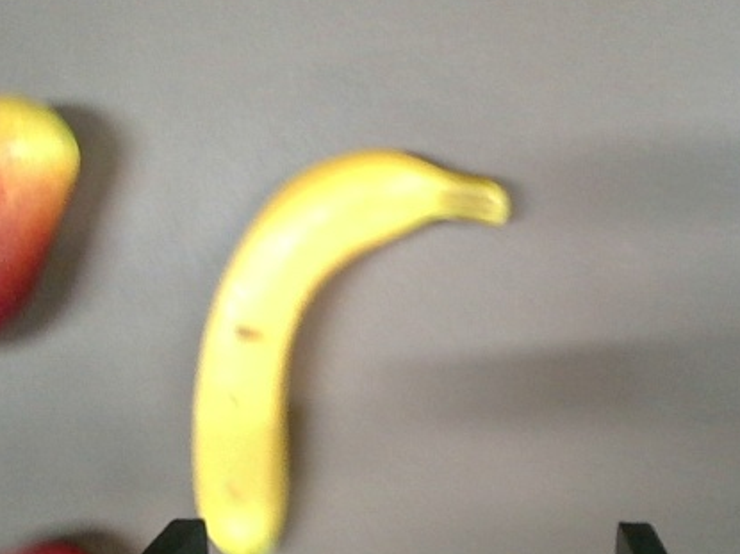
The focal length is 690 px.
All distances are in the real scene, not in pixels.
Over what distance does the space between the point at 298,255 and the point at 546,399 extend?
120 mm

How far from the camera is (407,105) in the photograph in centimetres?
28.6

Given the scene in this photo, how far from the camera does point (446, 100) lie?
0.283 m

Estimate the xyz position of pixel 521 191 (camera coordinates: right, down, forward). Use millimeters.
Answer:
(62, -35, 281)

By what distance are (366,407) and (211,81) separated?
152 mm

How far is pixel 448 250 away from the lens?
0.948 feet

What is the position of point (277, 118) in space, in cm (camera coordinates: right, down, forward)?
(-3.8, -6.6, 29.6)

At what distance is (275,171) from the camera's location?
0.981ft

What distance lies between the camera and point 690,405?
27.6 centimetres

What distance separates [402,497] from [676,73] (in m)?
0.213

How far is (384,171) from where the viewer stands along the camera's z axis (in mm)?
260

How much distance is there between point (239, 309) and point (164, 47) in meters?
0.119

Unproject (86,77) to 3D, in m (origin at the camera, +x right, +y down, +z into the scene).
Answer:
(-0.118, -0.084, 0.309)

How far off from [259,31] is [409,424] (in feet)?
0.580

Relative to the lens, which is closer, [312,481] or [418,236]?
[418,236]

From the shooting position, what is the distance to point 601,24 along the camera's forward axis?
26.8 cm

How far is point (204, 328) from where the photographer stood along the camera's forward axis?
31.2 centimetres

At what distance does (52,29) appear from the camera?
1.015ft

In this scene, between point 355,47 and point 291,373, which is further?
point 291,373

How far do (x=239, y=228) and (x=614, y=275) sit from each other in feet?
0.523

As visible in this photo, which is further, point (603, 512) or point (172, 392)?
point (172, 392)
